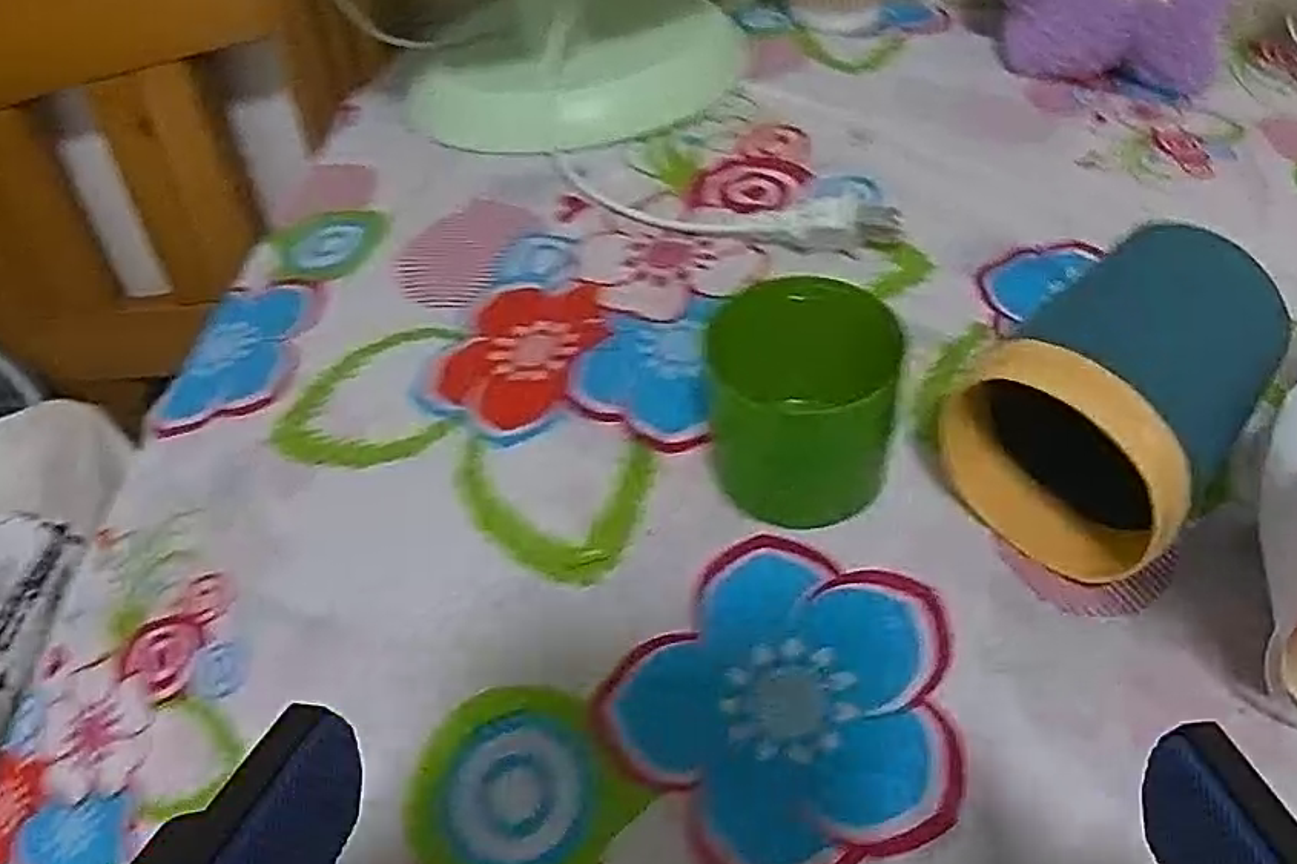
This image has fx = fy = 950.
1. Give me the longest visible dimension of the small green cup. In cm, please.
6.7 centimeters or so.
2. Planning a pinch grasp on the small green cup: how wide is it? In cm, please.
Best guess: 4.5 centimeters.
